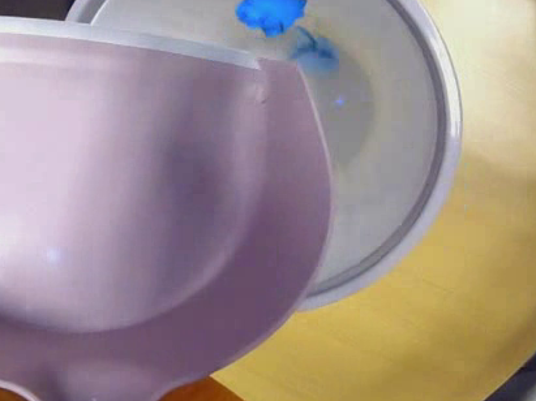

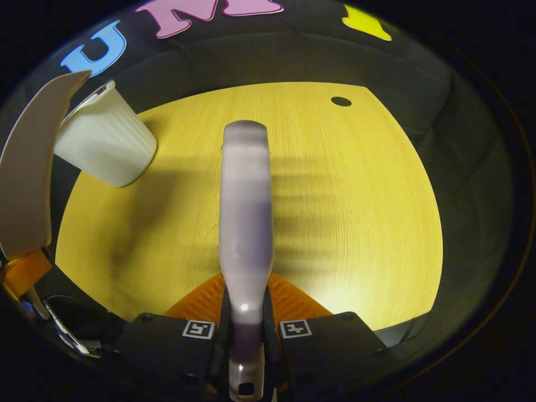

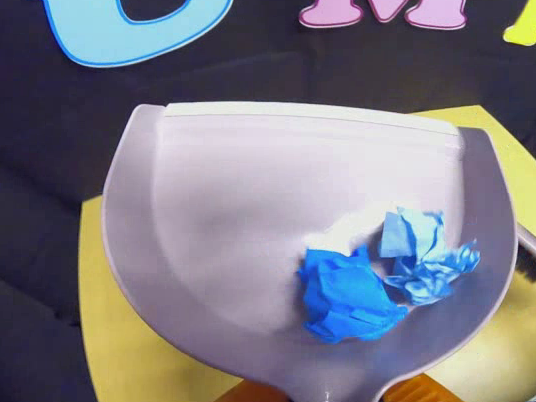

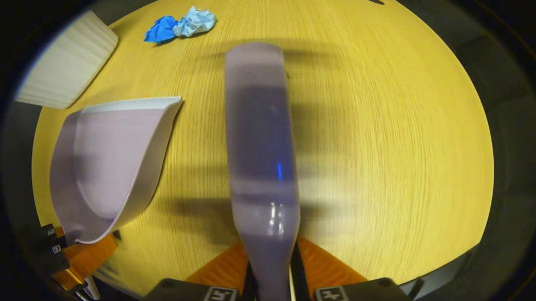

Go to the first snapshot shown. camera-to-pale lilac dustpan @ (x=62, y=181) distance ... 12.8 centimeters
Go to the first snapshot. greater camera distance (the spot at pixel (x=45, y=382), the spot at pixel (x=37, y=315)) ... the spot at pixel (x=37, y=315)
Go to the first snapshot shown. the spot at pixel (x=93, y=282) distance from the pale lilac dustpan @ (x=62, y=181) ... 4.1 centimeters
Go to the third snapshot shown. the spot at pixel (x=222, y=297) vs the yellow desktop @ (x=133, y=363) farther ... the yellow desktop @ (x=133, y=363)
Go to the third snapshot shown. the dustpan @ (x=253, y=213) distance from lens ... 15.1 centimeters
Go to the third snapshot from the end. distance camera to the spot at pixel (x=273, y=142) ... 26.3 centimeters
